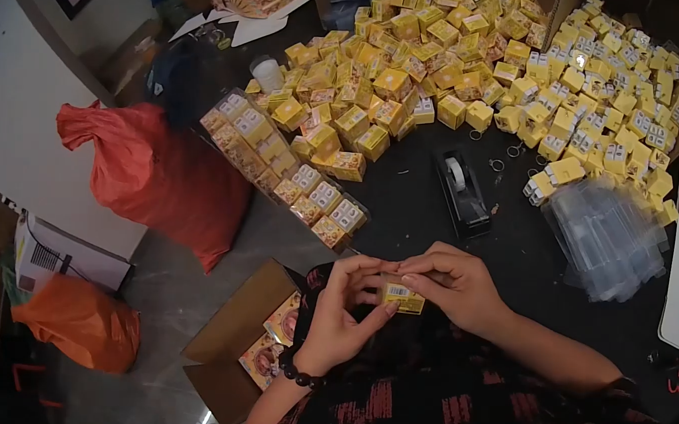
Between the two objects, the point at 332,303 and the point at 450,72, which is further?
the point at 450,72

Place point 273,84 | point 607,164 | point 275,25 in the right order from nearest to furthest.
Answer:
point 607,164, point 273,84, point 275,25

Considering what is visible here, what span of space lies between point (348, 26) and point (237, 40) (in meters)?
0.413

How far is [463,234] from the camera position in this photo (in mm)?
465

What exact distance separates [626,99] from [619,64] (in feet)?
0.302

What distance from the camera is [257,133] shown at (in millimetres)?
451

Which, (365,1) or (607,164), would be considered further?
(365,1)

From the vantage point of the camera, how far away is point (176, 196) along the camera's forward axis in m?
0.912

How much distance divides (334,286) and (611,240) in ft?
1.409

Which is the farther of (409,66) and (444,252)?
(409,66)

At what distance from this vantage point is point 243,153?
0.451 m

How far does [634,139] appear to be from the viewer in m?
0.363

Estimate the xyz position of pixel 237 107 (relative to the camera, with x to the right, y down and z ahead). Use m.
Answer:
(-0.171, -0.168, 0.464)

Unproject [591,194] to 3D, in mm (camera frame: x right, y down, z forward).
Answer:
(397, -33, 372)

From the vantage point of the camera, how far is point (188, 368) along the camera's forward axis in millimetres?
713

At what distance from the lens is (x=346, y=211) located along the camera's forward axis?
1.658 ft

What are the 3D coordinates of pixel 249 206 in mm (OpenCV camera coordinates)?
(-389, -26, 1299)

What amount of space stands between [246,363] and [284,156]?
0.780 meters

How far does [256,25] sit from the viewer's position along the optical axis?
885mm

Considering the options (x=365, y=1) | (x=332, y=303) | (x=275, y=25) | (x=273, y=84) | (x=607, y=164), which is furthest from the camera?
(x=275, y=25)

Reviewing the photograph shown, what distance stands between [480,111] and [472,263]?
358 millimetres

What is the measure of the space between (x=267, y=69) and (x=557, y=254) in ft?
2.220

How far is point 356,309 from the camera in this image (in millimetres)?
376
